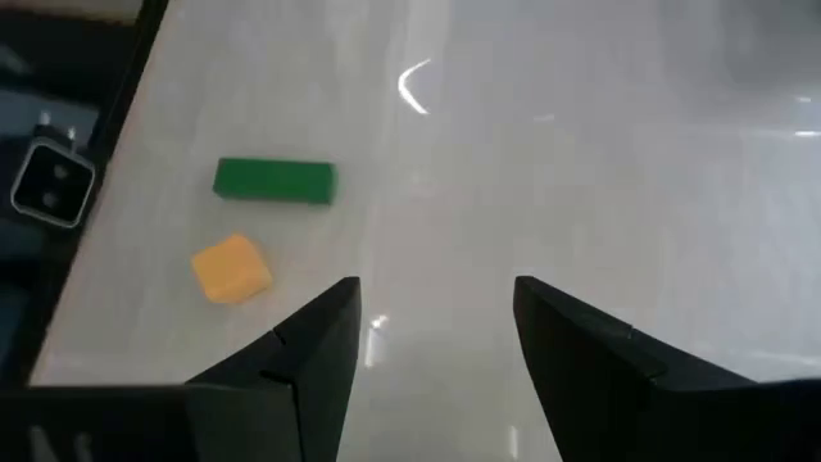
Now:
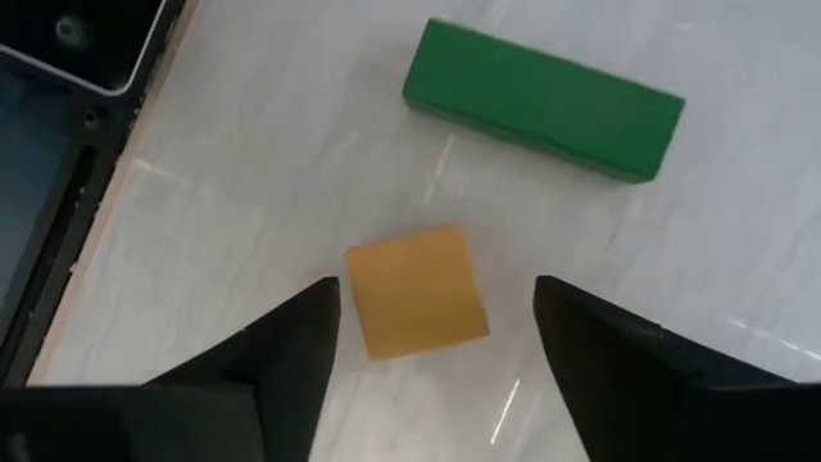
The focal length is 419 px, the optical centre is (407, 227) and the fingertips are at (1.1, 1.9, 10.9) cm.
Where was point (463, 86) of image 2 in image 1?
[239, 181]
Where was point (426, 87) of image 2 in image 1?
[226, 186]
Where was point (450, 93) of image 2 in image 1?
[234, 185]
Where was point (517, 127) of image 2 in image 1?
[265, 192]
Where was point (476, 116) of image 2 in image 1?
[247, 191]
